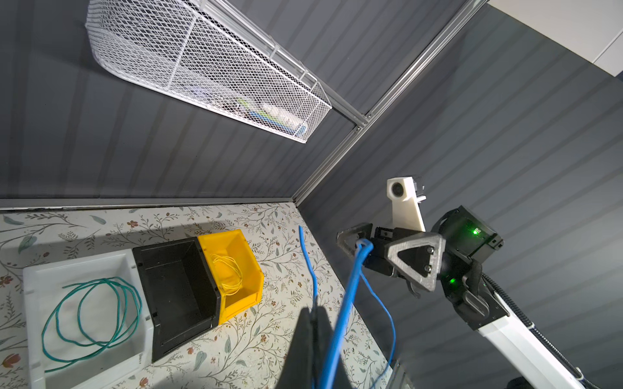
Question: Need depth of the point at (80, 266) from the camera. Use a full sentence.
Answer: The camera is separated from the point at (80, 266) by 34.3 centimeters.

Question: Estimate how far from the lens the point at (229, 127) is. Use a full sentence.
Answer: Judging by eye, the point at (229, 127) is 55.9 centimeters from the camera.

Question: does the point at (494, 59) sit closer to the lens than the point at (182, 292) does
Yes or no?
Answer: no

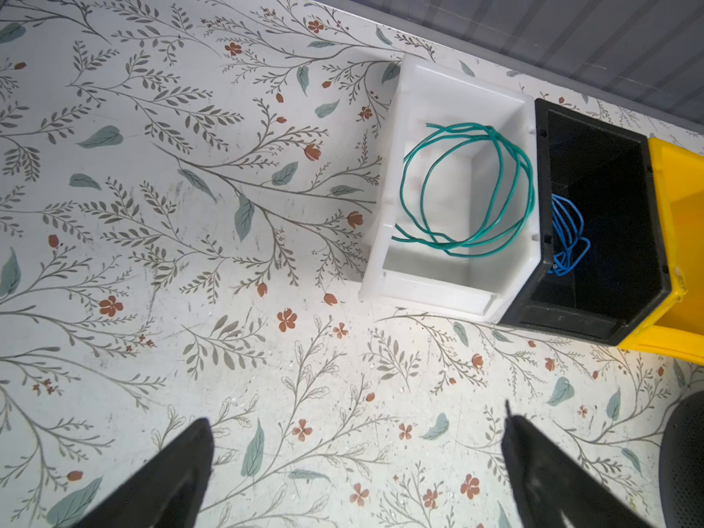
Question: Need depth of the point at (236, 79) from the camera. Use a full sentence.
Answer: The camera is separated from the point at (236, 79) by 29.1 centimeters.

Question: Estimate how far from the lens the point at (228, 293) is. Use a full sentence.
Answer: Judging by eye, the point at (228, 293) is 24.2 centimeters from the camera.

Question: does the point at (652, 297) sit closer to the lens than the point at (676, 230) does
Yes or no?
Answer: yes

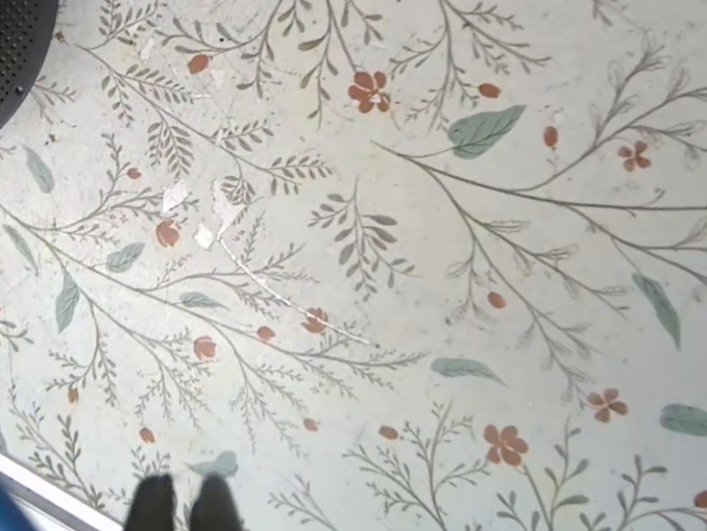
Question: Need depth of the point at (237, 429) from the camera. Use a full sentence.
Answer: The camera is separated from the point at (237, 429) by 34.1 centimeters.

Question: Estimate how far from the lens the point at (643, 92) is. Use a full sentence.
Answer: Judging by eye, the point at (643, 92) is 29.8 centimeters from the camera.

